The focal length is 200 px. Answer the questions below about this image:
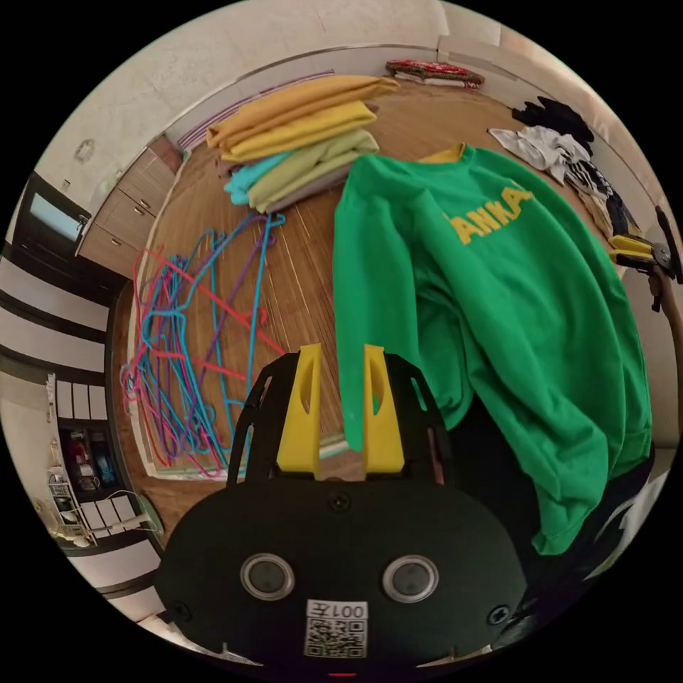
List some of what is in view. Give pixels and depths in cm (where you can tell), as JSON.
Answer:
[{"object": "green long sleeve", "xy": [491, 299]}, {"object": "wooden floor mat", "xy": [313, 284], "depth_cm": 27.4}]

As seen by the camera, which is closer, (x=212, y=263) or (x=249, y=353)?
(x=249, y=353)

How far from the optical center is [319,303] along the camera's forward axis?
0.27 m

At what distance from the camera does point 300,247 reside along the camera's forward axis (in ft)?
0.97

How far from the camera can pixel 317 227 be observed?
0.30 metres

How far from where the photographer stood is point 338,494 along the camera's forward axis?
4.8 cm

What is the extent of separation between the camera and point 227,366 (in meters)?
0.28

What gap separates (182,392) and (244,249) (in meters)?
0.28

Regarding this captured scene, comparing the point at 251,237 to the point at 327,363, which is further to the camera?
the point at 251,237

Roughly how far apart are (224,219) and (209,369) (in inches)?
14.05

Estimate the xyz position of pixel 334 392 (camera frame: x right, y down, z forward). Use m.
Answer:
(-0.013, 0.055, 0.237)

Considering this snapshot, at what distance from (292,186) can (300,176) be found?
0.02m

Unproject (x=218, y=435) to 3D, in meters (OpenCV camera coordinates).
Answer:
(-0.200, 0.138, 0.260)

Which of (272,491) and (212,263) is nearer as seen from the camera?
(272,491)

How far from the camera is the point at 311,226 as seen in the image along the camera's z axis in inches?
11.85

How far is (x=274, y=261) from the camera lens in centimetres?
30.2

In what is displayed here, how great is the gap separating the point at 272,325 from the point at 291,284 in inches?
2.60

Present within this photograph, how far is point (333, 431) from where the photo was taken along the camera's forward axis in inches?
9.07
